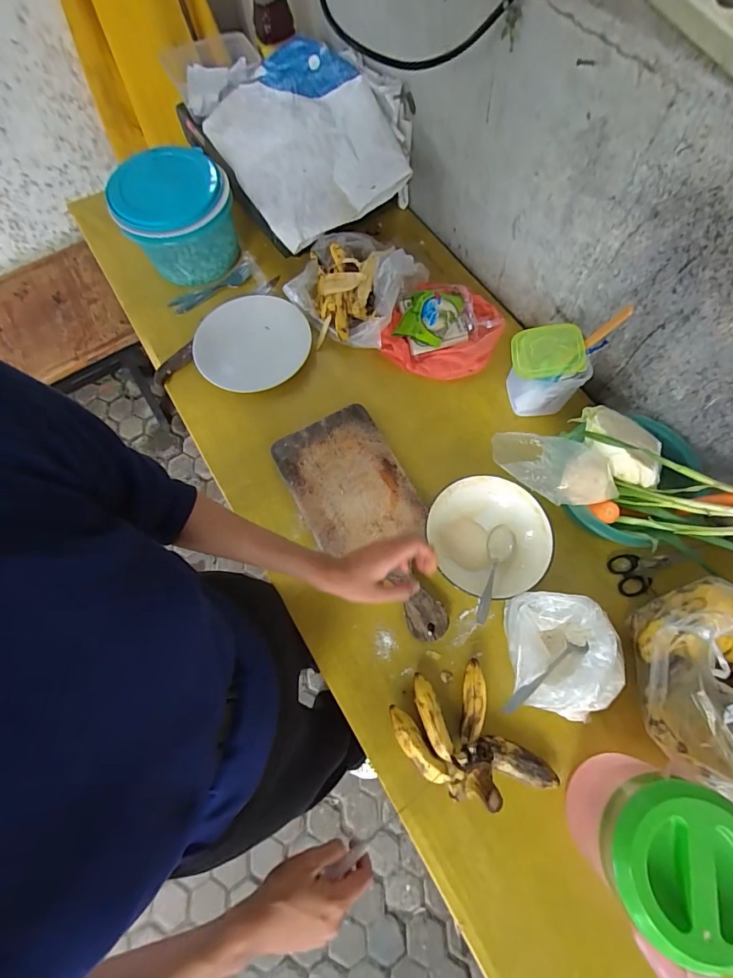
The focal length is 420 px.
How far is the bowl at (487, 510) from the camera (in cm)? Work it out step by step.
Edge pixels: (426, 536), (553, 536)
Actual size across the view: about 18.2 cm
Size in the image = 553 - 426 = 127 px
Depth = focal length * actual size / size in the image = 420 * 18.2 / 127 = 60.2 cm
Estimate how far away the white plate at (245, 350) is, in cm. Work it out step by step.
Edge pixels: (191, 344), (311, 344)
Actual size across the view: about 20.8 cm
Size in the image = 311 - 191 = 120 px
Depth = focal length * actual size / size in the image = 420 * 20.8 / 120 = 72.8 cm
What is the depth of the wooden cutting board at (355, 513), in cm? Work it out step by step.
Edge pixels: (315, 422), (436, 640)
Actual size across the view: about 37.4 cm
Size in the image = sqrt((436 - 315)^2 + (640 - 422)^2) = 249 px
Depth = focal length * actual size / size in the image = 420 * 37.4 / 249 = 63.1 cm
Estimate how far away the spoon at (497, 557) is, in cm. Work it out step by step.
Edge pixels: (499, 524), (483, 624)
Actual size across the view: about 13.9 cm
Size in the image = sqrt((499 - 483)^2 + (624 - 524)^2) = 101 px
Depth = focal length * actual size / size in the image = 420 * 13.9 / 101 = 57.8 cm
